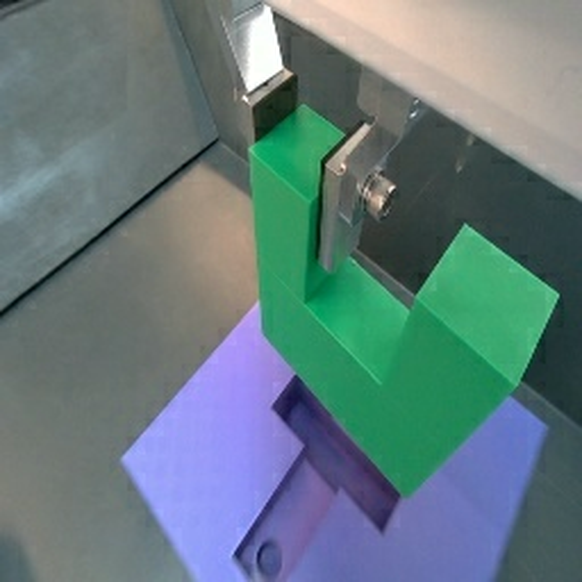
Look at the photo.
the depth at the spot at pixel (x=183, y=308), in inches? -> 15 in
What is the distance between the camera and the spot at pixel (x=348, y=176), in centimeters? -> 11 cm
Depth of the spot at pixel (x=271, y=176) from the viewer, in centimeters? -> 13 cm
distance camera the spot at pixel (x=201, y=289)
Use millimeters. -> 400 mm
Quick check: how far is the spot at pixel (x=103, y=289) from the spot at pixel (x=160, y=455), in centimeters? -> 20 cm
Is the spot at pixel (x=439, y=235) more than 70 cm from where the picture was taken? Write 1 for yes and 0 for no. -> 0
